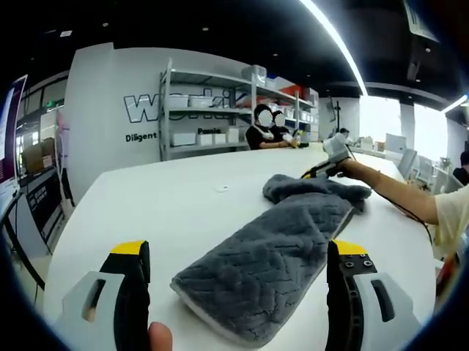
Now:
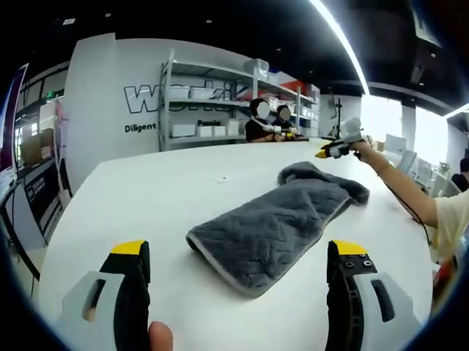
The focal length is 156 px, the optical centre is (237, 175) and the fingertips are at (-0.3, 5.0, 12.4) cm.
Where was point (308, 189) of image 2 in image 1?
[309, 206]
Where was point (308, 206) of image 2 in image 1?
[311, 228]
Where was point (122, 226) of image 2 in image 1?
[123, 236]
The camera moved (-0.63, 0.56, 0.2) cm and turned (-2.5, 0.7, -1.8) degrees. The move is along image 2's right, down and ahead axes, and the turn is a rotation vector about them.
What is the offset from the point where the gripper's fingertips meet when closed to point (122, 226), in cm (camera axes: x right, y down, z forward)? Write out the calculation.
In image 1: (123, 236)
Lens distortion: too large to triangulate
Estimated depth ~ 21.1 cm
Right of the camera ~ -20.7 cm
Down from the camera ~ 9.1 cm
From the fingertips = (right, down, depth) - fingertips = (-20.7, 9.1, 21.1) - (-0.3, 5.0, 12.4) = (-20.4, 4.1, 8.7) cm
Between the fingers? no
